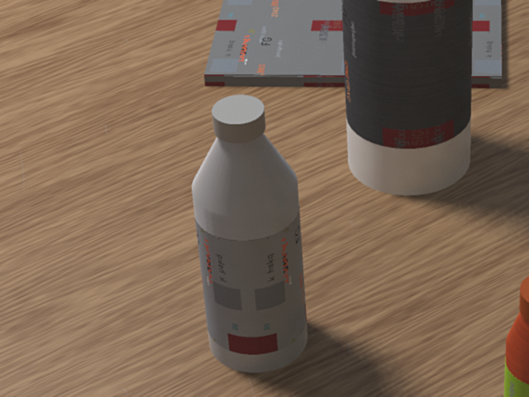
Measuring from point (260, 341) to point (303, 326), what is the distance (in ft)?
0.11

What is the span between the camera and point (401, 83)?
1.08 m

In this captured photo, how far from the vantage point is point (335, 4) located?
133.0cm

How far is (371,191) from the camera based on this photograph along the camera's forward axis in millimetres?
1140

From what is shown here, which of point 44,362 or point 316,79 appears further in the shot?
point 316,79

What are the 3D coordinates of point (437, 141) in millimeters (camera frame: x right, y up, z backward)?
(119, 39, -1109)

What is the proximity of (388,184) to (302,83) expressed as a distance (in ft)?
0.51

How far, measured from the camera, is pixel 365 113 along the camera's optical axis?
1.11 m

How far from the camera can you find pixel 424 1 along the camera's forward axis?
104.0 cm

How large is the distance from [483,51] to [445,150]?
6.62 inches

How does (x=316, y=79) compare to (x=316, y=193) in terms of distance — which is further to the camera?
(x=316, y=79)

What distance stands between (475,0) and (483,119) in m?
0.16

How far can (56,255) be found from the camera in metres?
1.10

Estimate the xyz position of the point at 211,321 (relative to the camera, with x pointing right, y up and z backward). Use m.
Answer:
(-0.033, -0.075, -0.993)

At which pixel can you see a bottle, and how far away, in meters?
(250,243), 0.937 meters

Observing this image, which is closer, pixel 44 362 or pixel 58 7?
pixel 44 362

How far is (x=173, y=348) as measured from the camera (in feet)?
3.35

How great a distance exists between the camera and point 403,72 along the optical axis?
107.2 centimetres
